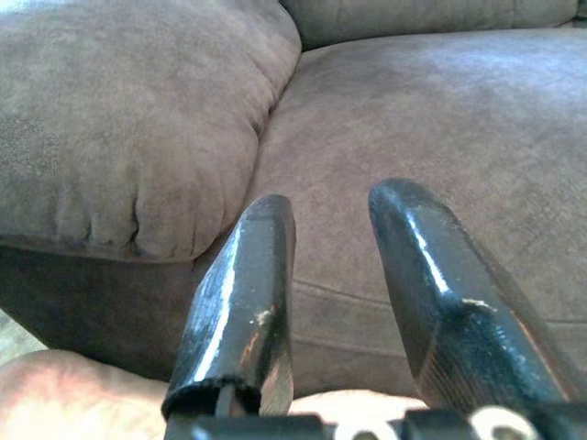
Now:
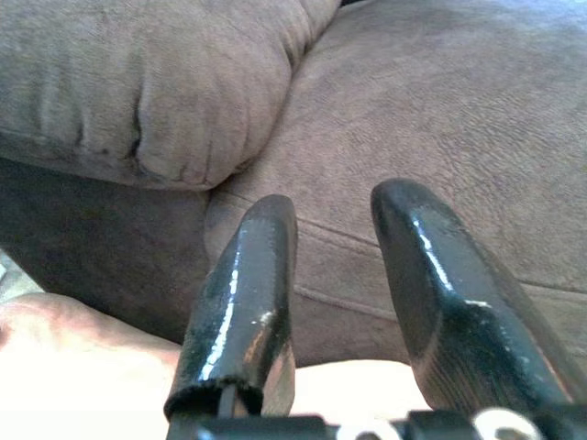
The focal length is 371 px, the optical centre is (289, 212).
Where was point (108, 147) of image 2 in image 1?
[113, 239]
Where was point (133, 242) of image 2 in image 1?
[129, 299]
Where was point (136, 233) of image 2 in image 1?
[131, 292]
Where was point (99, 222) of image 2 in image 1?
[97, 285]
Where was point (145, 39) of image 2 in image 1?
[138, 152]
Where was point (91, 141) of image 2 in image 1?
[98, 236]
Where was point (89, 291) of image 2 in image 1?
[88, 343]
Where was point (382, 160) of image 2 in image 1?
[337, 220]
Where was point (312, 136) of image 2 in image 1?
hidden
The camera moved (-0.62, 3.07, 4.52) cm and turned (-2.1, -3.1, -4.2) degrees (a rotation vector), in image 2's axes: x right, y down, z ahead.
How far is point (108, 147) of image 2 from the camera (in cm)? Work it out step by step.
In image 1: (113, 239)
Lens distortion: small
With the camera's turn undone = (113, 239) rotated by (2.1, 3.1, 4.2) degrees = (136, 213)
Shift in y = 213 − 147 = 66 px
Pixels from centre = 213 − 212 = 1 px
Depth = (focal length × move down − pixels from centre × move ahead) / shift = (371 × 3.07 − 1 × 4.52) / 66 = (1138.97 − 4.52) / 66 = 1134.45 / 66 = 17.2 cm
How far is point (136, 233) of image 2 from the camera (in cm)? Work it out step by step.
In image 1: (131, 292)
Lens distortion: small
With the camera's turn undone = (131, 292) rotated by (2.1, 3.1, 4.2) degrees = (150, 266)
Shift in y = 266 − 233 = 33 px
Pixels from centre = 266 − 212 = 54 px
Depth = (focal length × move down − pixels from centre × move ahead) / shift = (371 × 3.07 − 54 × 4.52) / 33 = (1138.97 − 244.08) / 33 = 894.89 / 33 = 27.1 cm
